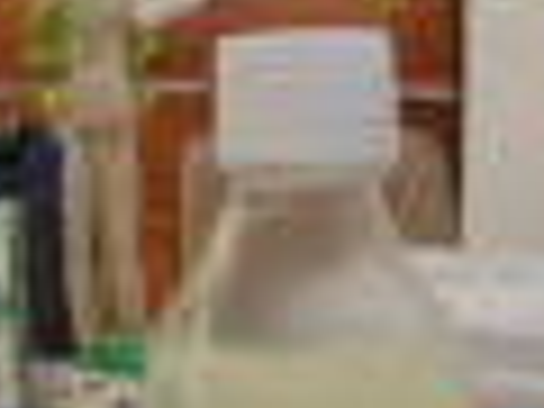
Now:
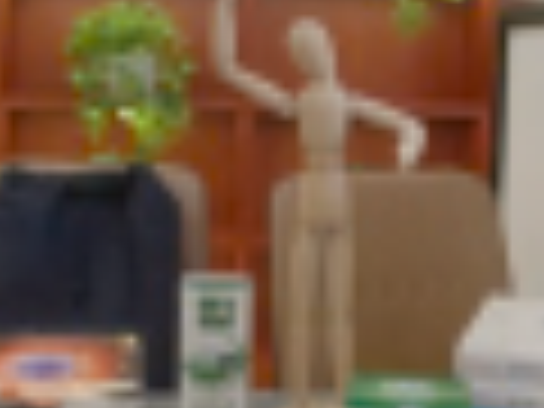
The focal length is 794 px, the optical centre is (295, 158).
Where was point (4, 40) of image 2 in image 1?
out of view
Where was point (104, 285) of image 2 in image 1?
out of view
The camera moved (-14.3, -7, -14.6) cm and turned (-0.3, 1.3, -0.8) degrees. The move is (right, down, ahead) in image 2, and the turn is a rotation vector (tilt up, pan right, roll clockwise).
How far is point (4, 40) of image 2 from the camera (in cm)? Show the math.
Same point in image 1: out of view, so can't triangulate
Depth by eye ~ 238.7 cm
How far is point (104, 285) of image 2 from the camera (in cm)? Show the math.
Same point in image 1: out of view, so can't triangulate
Depth by eye ~ 113.7 cm
